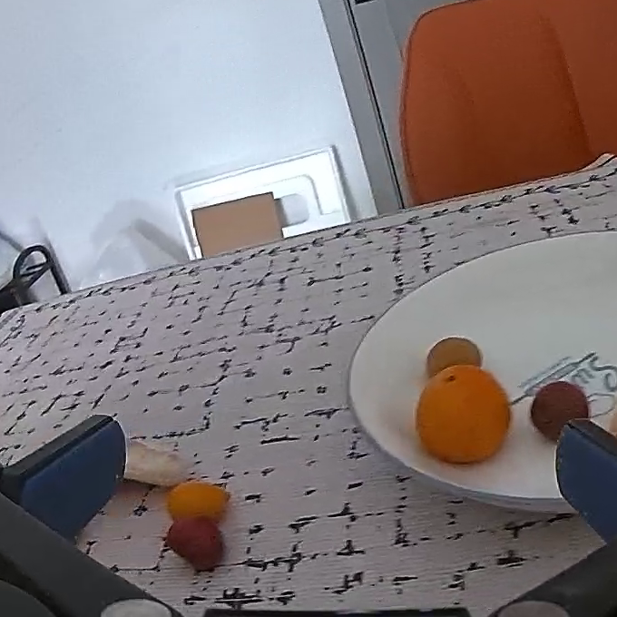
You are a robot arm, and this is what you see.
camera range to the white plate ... 0.34 meters
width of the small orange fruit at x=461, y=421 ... 0.04 meters
